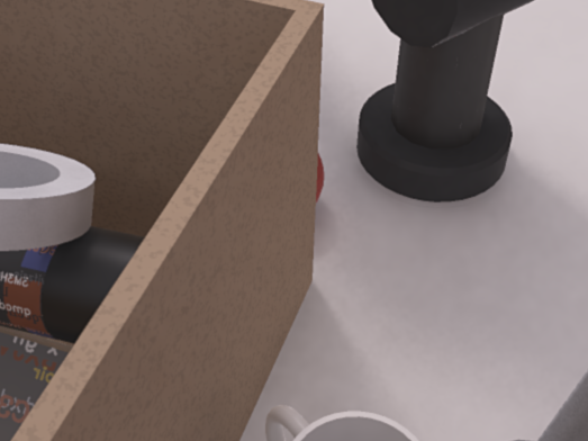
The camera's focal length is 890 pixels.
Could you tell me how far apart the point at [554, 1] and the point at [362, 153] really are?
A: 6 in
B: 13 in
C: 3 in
B

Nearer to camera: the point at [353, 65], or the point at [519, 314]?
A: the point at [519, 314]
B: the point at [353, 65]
A

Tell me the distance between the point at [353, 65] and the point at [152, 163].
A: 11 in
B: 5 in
A

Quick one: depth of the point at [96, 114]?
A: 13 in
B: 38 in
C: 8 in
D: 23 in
D

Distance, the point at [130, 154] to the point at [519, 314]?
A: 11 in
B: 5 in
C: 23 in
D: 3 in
A

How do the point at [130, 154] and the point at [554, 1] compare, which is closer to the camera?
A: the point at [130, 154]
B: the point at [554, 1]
A

